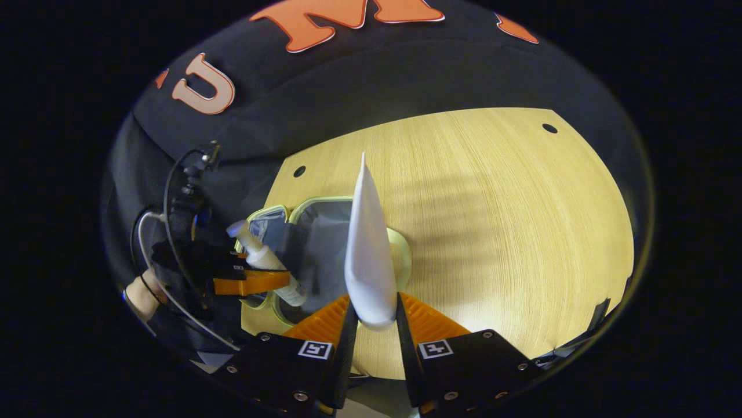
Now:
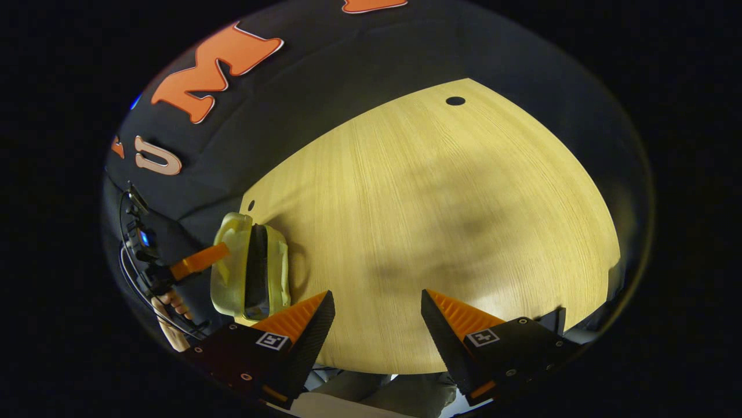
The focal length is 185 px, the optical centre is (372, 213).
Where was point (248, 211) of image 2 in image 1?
[293, 178]
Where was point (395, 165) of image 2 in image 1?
[508, 166]
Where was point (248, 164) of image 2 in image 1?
[317, 121]
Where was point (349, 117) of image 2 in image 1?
[453, 107]
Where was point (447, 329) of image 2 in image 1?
on the gripper
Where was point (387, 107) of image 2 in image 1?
[485, 111]
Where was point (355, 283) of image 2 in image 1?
[480, 277]
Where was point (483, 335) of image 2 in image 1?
on the gripper
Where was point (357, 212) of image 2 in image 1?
[479, 202]
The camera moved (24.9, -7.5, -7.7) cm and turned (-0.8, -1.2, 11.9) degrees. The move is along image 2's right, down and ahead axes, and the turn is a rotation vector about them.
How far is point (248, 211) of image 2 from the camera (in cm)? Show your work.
In image 1: (293, 178)
Lens distortion: too large to triangulate
Depth by eye: about 69.6 cm
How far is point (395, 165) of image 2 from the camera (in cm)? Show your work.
In image 1: (508, 166)
Lens distortion: too large to triangulate
Depth by eye: about 41.4 cm
